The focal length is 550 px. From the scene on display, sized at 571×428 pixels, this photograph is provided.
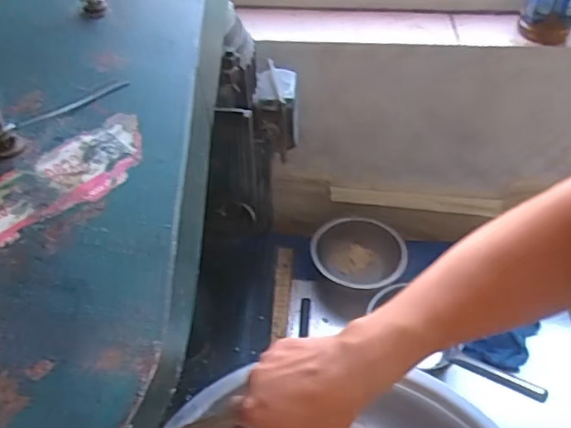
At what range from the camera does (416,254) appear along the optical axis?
1.15 metres

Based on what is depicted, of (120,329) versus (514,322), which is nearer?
(120,329)

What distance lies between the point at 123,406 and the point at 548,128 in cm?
95.5

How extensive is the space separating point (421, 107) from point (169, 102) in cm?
65.5

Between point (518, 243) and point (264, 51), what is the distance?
0.61 metres

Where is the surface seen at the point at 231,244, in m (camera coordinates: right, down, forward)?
(-0.109, 0.062, 1.102)

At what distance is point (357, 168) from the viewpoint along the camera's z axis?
3.621 ft

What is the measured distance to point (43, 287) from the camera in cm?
33.1

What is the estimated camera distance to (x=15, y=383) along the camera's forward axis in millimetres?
292

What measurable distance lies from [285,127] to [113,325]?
52.0cm

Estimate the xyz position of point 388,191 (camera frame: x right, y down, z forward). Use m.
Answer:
(0.213, -0.047, 1.136)

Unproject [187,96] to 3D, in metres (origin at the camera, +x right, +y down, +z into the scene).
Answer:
(-0.081, -0.098, 0.455)

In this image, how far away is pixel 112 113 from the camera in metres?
0.44

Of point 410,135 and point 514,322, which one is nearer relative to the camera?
point 514,322

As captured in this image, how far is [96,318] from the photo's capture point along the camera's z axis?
320 millimetres

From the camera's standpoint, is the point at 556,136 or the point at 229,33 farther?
the point at 556,136

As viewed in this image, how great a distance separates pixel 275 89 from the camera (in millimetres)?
790

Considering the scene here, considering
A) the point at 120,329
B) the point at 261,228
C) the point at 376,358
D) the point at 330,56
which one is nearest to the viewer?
the point at 120,329

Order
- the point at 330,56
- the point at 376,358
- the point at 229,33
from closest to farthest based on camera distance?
the point at 376,358 < the point at 229,33 < the point at 330,56

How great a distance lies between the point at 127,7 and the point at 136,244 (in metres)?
0.29

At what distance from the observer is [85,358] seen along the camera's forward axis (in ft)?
1.00

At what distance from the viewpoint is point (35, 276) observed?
336 millimetres

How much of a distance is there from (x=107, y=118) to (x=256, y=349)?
2.079 ft
